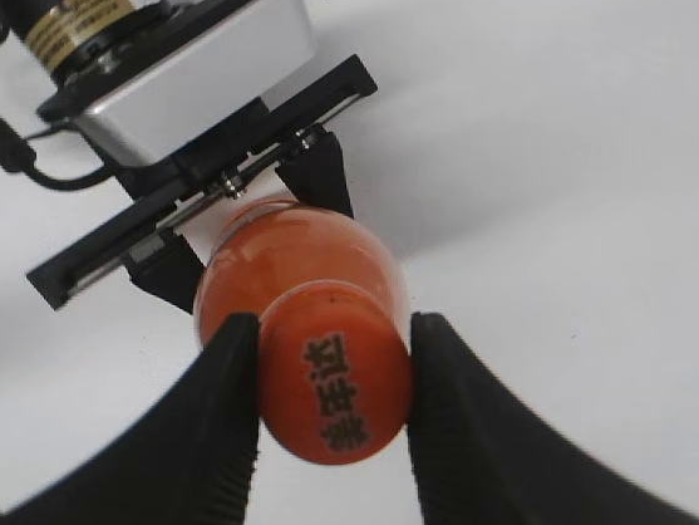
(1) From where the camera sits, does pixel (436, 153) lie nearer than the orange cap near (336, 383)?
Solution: No
